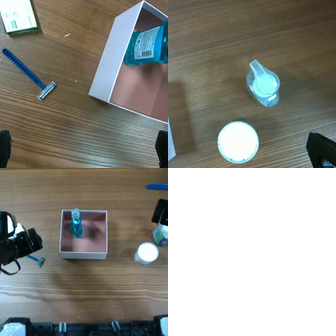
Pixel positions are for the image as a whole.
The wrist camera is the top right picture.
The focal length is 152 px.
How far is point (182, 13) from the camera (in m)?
0.423
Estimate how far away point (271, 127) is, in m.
0.378
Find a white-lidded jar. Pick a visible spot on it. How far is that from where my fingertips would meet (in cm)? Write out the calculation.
Where the fingertips would meet: pixel (238, 139), depth ~ 9.5 cm
White-lidded jar: pixel (238, 141), depth ~ 30.2 cm
Forward = object depth - fingertip depth = 30.2 - 9.5 = 20.7 cm
Right of the fingertips ~ 0.0 cm
Down from the fingertips ~ 8.2 cm
Distance = sqrt(forward**2 + right**2 + down**2) = sqrt(20.7**2 + 0.0**2 + 8.2**2) = 22.3 cm
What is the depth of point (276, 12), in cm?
41.7
